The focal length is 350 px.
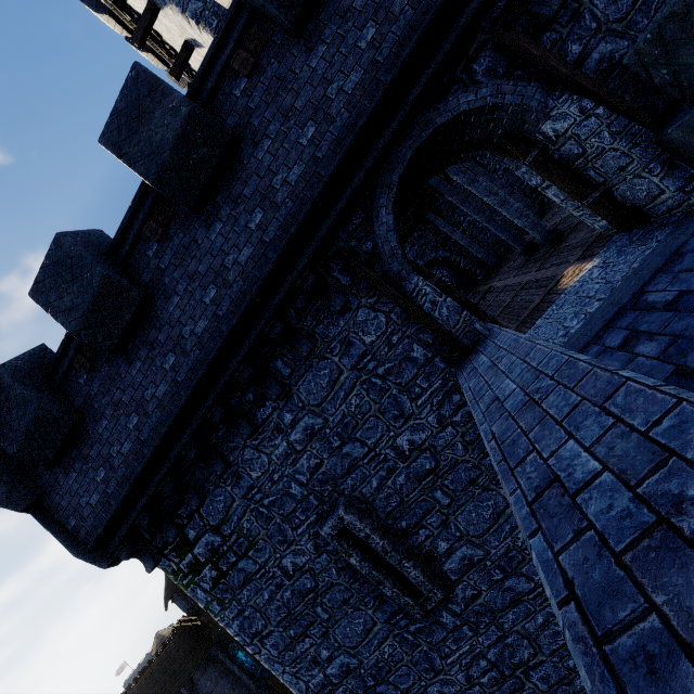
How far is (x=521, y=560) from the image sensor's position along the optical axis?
5.87 m

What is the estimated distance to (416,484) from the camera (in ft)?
20.0

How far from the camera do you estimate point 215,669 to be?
31.1 meters

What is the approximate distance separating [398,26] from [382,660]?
35.0 feet

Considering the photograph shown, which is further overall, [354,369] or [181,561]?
[181,561]

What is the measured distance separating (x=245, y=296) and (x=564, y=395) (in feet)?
16.0

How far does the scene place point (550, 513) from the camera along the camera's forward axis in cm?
163

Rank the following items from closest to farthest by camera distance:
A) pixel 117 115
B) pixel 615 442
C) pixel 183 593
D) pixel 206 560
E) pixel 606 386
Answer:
pixel 615 442
pixel 606 386
pixel 117 115
pixel 206 560
pixel 183 593

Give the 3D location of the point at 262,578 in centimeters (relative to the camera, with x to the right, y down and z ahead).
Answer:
(-171, 471, 707)

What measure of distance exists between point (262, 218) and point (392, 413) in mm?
3895

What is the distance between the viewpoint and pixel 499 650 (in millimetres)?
6156

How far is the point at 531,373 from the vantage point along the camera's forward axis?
2914 millimetres

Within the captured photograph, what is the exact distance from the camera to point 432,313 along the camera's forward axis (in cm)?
548

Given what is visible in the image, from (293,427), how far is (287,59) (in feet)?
19.5

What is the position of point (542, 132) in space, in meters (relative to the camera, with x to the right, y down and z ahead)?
(2.99, -3.27, 5.30)

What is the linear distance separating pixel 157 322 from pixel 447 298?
5071 millimetres

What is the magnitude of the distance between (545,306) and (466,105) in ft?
14.4

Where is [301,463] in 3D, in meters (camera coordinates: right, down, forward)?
(-0.85, 2.20, 6.54)

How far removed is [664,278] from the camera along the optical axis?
4219 millimetres

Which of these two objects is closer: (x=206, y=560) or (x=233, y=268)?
(x=233, y=268)

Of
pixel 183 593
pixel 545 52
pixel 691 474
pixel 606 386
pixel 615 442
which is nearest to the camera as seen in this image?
pixel 691 474

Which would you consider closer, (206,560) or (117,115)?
(117,115)

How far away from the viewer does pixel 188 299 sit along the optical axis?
6.07m
